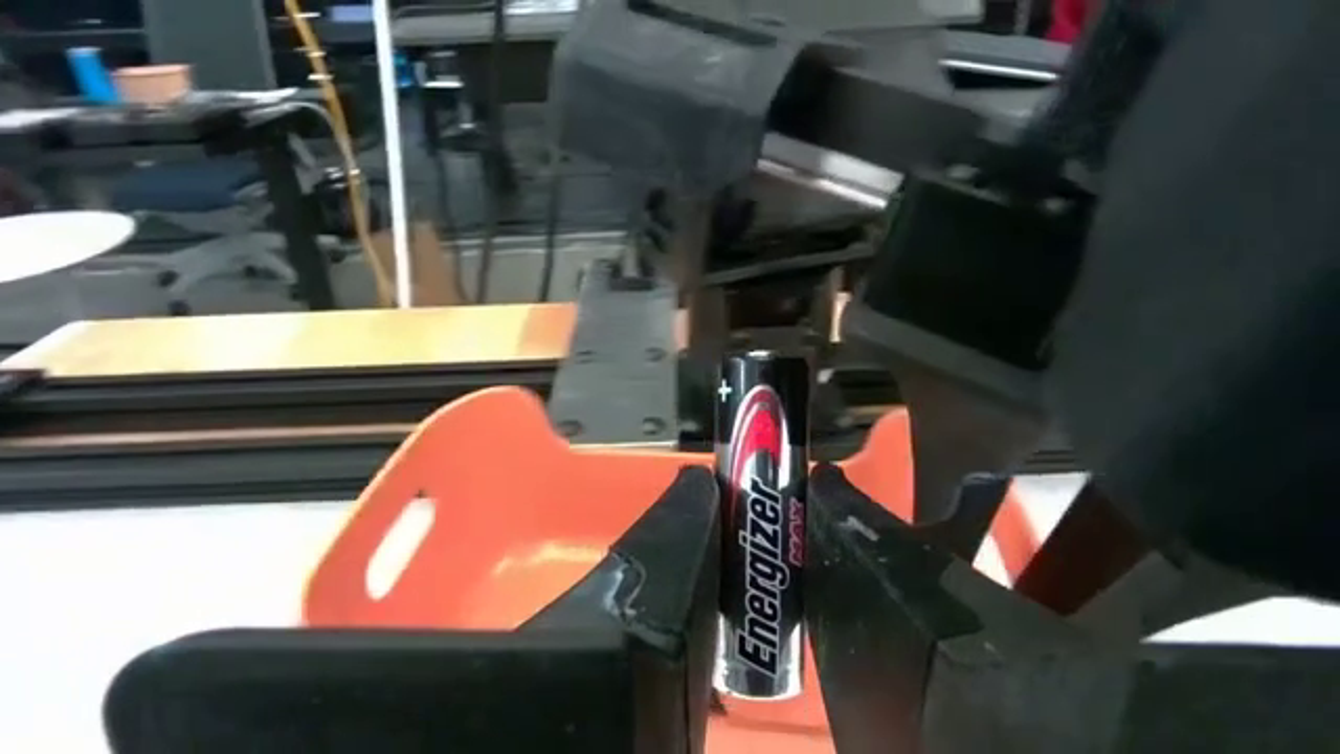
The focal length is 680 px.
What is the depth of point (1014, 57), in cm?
64.1
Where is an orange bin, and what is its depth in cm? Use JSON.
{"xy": [537, 501], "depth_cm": 22.3}
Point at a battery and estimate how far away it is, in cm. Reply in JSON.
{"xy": [765, 378], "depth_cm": 9.7}
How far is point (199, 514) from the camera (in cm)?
25.0
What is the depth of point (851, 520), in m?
0.08
